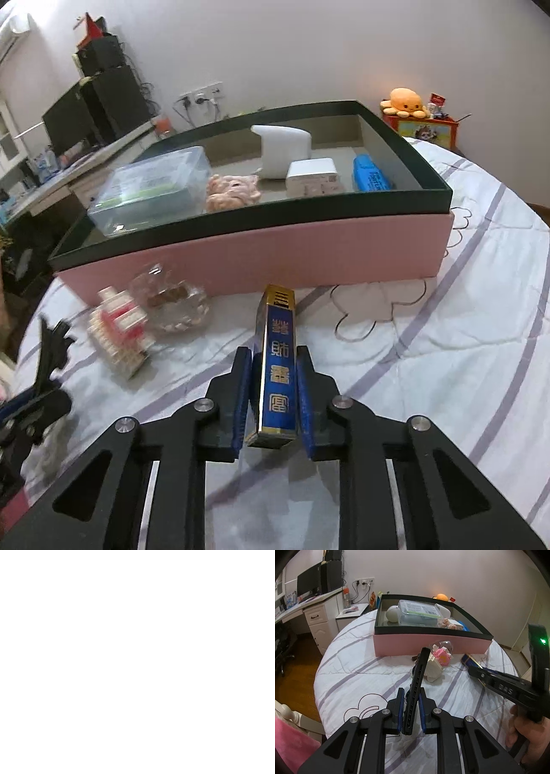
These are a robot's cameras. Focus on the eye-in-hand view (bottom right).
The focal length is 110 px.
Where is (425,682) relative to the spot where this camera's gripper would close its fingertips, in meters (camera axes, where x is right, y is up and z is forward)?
(0.024, 0.005, 0.030)

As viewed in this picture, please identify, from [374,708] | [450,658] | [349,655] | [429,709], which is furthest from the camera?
[349,655]

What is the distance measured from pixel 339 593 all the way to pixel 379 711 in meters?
1.326

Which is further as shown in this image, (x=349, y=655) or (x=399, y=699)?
(x=349, y=655)

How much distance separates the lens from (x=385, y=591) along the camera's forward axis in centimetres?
106.3

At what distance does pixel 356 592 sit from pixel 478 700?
1502mm

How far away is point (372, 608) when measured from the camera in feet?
3.416

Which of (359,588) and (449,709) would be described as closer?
(449,709)

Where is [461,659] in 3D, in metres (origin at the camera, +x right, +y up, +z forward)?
(0.111, 0.009, 0.210)

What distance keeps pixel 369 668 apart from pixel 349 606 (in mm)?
1296

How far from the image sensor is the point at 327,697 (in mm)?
114

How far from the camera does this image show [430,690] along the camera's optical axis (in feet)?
0.496

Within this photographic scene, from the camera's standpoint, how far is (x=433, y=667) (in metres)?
0.151

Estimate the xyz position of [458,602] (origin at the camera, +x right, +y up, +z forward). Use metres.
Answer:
(0.686, 0.878, 1.218)

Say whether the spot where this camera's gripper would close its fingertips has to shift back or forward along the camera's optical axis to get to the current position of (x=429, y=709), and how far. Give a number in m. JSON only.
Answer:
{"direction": "back", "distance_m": 0.049}

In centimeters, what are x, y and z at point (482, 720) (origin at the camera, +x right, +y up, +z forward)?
(11.5, -9.1, 12.1)

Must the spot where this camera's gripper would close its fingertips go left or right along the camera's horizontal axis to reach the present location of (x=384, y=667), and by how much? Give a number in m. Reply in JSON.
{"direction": "left", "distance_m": 0.041}

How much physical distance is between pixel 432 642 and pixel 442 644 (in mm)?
21

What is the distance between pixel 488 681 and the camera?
0.113 metres

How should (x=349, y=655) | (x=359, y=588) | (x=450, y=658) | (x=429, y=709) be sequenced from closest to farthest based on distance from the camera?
(x=429, y=709) → (x=450, y=658) → (x=349, y=655) → (x=359, y=588)

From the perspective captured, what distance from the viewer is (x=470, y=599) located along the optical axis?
117.1cm

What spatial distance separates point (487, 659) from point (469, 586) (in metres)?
1.469

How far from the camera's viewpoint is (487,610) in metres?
1.276

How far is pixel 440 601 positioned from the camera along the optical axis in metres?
0.343

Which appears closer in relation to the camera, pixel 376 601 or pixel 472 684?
pixel 472 684

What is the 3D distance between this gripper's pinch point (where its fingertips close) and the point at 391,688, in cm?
2.9

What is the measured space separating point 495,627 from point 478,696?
2.253 m
